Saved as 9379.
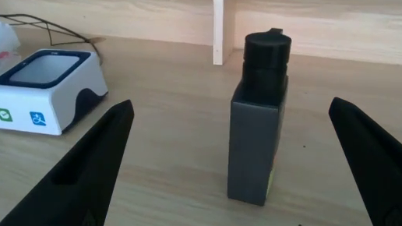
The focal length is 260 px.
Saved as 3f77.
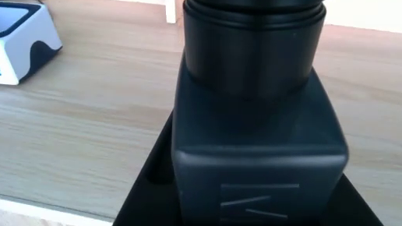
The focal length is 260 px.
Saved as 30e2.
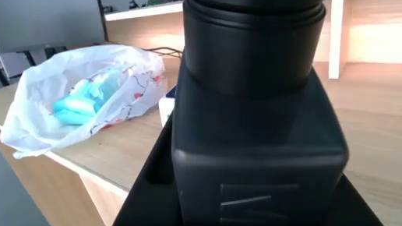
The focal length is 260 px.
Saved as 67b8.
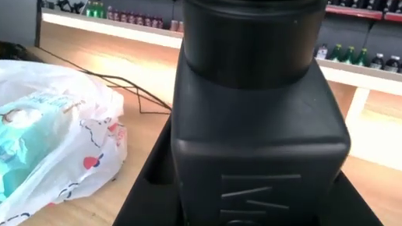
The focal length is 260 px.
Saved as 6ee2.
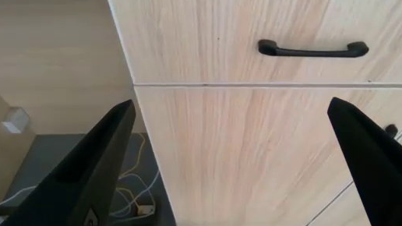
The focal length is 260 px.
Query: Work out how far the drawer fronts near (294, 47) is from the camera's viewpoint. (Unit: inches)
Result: 11.9 inches
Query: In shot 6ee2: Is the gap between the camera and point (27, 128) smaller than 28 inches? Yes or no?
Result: no
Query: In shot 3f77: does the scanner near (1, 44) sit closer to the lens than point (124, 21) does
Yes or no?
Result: yes
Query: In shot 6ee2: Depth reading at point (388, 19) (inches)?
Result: 10.9 inches
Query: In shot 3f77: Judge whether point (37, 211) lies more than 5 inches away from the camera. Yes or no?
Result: yes
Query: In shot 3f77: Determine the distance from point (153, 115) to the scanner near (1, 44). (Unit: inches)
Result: 7.8 inches
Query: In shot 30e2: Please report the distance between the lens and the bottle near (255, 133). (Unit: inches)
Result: 2.2 inches
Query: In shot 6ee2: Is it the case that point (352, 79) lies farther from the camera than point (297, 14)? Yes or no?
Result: yes
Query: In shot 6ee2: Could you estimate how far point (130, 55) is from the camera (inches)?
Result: 11.9 inches
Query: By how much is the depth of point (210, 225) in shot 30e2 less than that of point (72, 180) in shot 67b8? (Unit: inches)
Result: 9.7 inches
